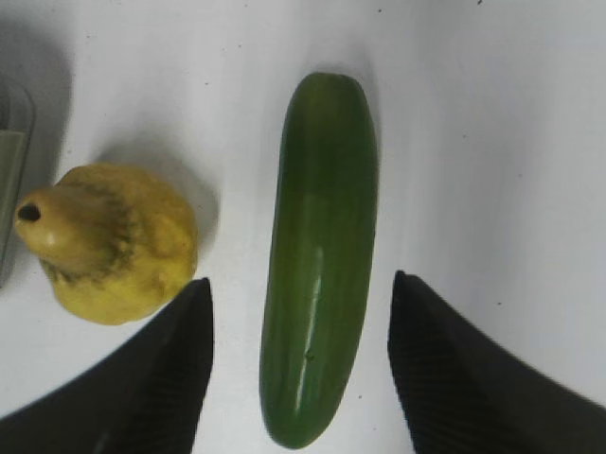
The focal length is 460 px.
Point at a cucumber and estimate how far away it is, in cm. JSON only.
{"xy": [317, 256], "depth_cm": 19.7}
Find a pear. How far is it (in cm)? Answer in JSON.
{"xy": [109, 241], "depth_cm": 17.5}
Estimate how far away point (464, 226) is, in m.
0.23
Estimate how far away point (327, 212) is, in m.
0.20
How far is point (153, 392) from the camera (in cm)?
7.6
